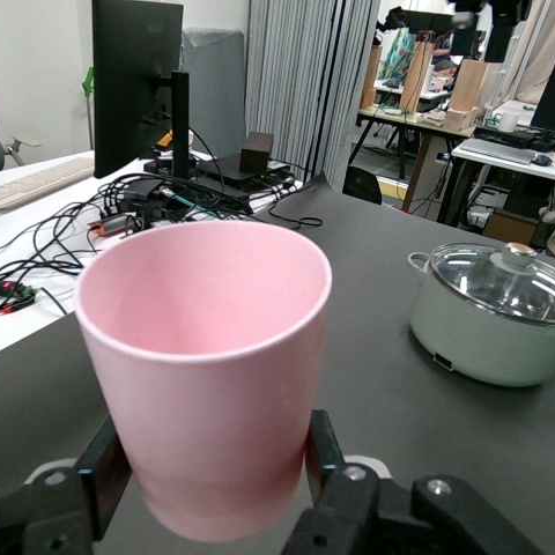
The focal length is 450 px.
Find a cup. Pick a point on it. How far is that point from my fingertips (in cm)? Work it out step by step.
Where the fingertips would meet: pixel (219, 451), depth ≈ 16.4 cm
Cup: pixel (207, 370), depth ≈ 9.3 cm
Forward = object depth − fingertip depth = 9.3 − 16.4 = -7.1 cm
Right of the fingertips ≈ 0.2 cm
Down from the fingertips ≈ -4.4 cm
Straight-line distance = √(forward² + right² + down²) = √((-7.1)² + 0.2² + (-4.4)²) = 8.4 cm
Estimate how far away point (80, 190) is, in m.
1.208
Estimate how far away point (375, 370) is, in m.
0.697
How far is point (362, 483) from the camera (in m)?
0.109
